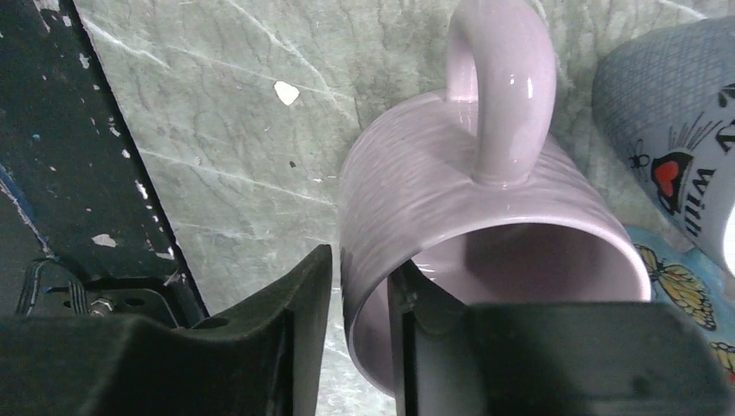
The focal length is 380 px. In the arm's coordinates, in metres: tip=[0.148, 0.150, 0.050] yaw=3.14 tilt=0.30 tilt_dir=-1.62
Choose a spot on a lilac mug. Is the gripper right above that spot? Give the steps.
Lilac mug: pixel (468, 198)
Spot straight below the gripper: (359, 253)
Gap right in the image ≈ 0.030 m
Gap up in the image ≈ 0.045 m
Image right, in the arm's axes = (cos(yaw), sin(yaw)) = (cos(3.14), sin(3.14)) = (-1.000, 0.002)
Image up, in the arm's axes = (-sin(yaw), cos(yaw)) = (-0.002, -1.000)
Move = gap right × image right + gap up × image up = 0.030 × (-1.000, 0.002) + 0.045 × (-0.002, -1.000) = (-0.030, -0.045) m
Goal = tip + move = (0.148, 0.150) + (-0.030, -0.045) = (0.118, 0.105) m
Length of the move = √((-0.030)² + (-0.045)²) = 0.054 m
Lined up (within 0.02 m)? 0.054 ≥ 0.02, so no
